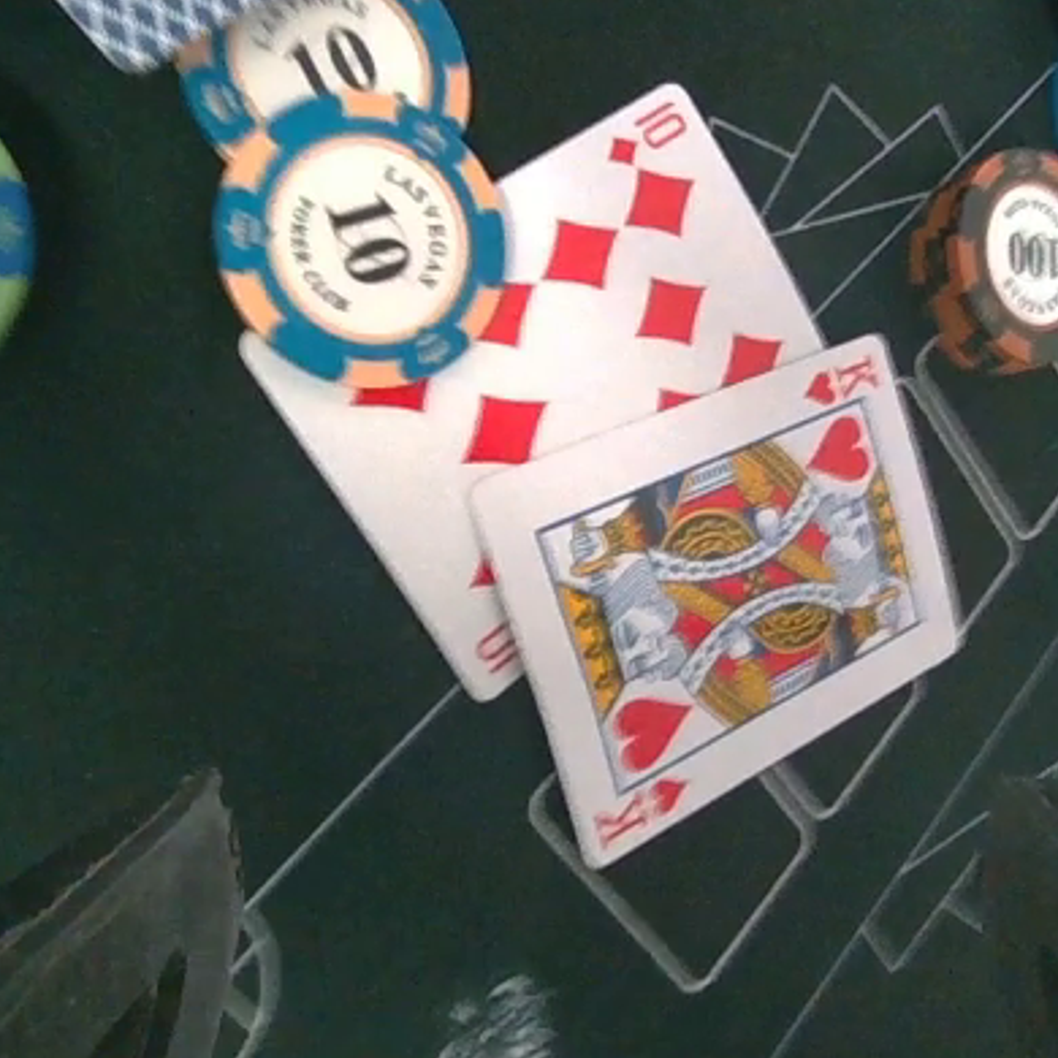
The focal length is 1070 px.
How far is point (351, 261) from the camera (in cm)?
14.2
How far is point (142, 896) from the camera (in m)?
0.076
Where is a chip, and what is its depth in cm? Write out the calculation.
Pixel: (359, 226)
Edges: (279, 118), (443, 364)
Apparent span = √((443 − 279)² + (364 − 118)²) = 296 px
Actual span ≈ 3.9 cm
Distance = focal length × actual span ÷ apparent span = 1070 × 3.9 ÷ 296 = 14.1 cm
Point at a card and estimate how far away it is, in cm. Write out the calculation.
Pixel: (720, 571)
Edges: (664, 414), (790, 753)
Apparent span = √((790 − 664)² + (753 − 414)²) = 362 px
Actual span ≈ 6.1 cm
Distance = focal length × actual span ÷ apparent span = 1070 × 6.1 ÷ 362 = 18.0 cm
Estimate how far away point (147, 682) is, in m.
0.133
